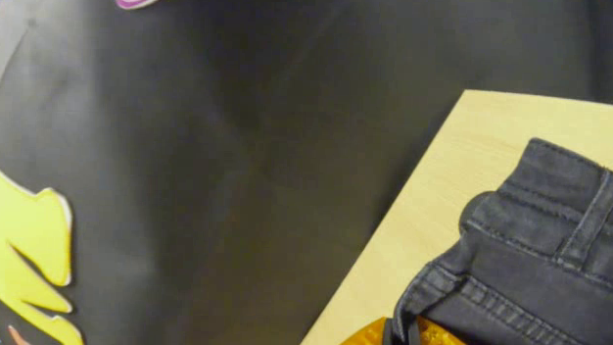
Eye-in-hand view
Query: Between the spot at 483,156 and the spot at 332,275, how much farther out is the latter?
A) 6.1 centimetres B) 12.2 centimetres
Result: B
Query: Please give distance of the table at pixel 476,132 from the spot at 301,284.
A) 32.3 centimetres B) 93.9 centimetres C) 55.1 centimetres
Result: A
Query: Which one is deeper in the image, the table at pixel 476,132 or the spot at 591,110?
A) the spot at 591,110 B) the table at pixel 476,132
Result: B
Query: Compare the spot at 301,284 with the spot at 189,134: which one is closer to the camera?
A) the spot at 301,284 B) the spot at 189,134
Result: B
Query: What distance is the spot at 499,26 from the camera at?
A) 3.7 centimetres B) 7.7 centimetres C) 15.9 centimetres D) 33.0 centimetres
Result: D
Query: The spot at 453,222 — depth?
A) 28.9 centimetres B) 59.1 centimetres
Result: A
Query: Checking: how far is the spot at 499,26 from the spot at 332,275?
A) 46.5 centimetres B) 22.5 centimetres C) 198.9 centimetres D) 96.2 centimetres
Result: A
